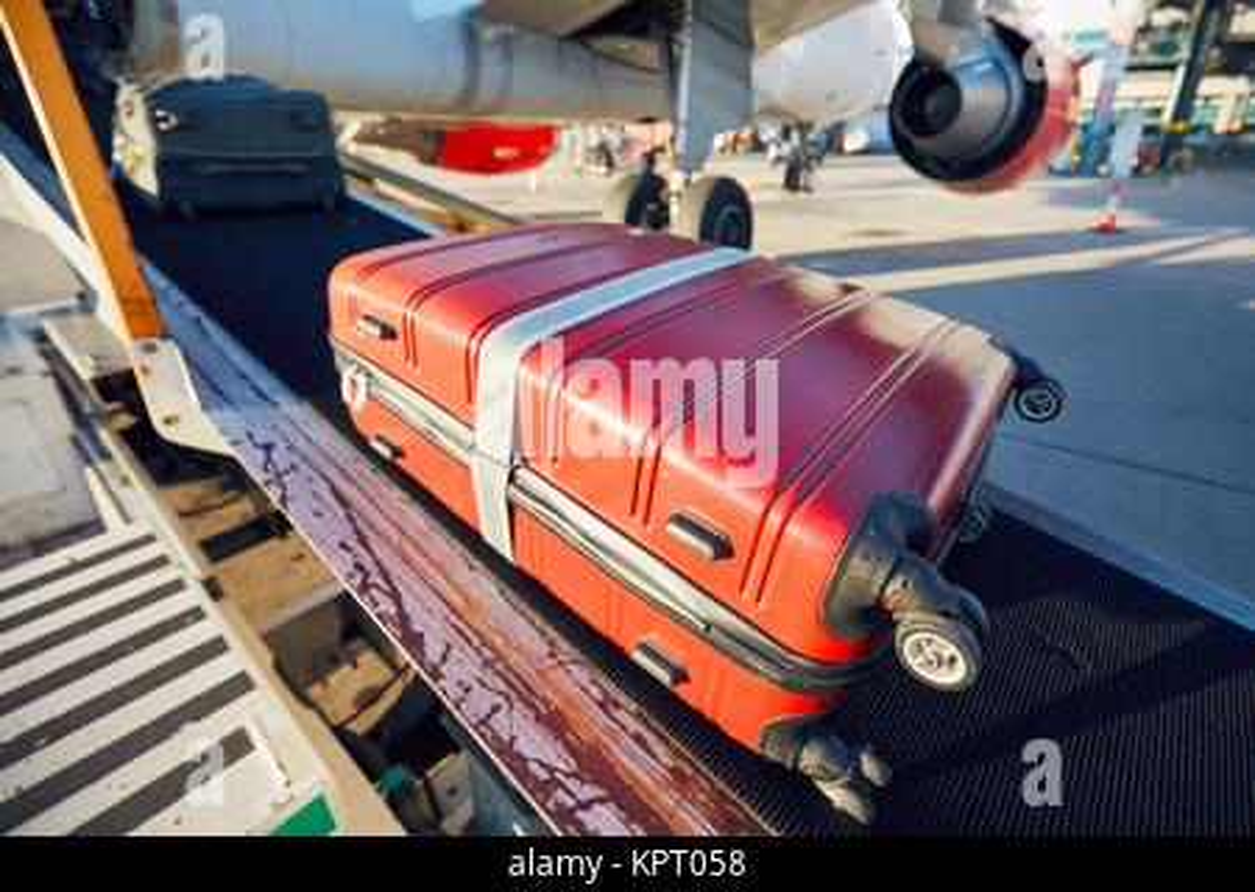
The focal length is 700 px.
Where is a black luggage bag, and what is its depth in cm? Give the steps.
Location: (227, 146)
Edges: (115, 135), (336, 160)
Span in pixels = sqrt((336 - 115)^2 + (160 - 135)^2) = 222 px
Real span: about 48.7 cm
Depth = focal length * real span / span in pixels = 700 * 48.7 / 222 = 153.6 cm
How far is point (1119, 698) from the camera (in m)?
0.691
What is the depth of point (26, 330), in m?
1.379
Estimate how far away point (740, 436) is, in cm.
58.0
